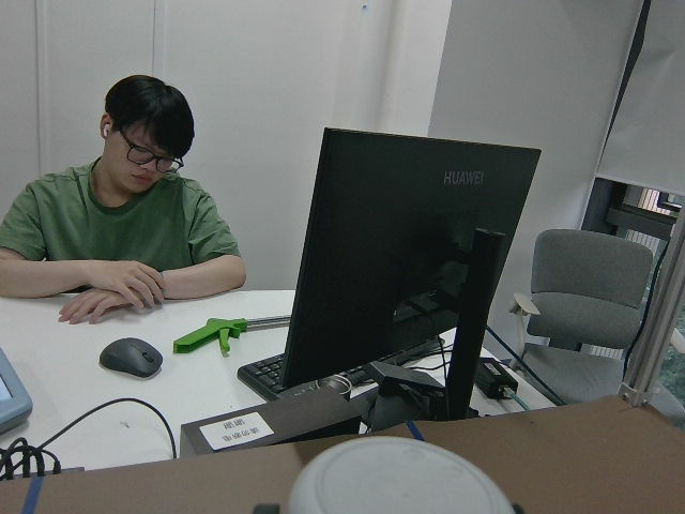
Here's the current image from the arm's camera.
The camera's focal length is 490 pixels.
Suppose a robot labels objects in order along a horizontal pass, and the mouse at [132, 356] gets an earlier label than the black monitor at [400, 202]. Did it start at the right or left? left
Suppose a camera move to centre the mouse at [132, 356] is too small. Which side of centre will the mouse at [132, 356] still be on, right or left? left
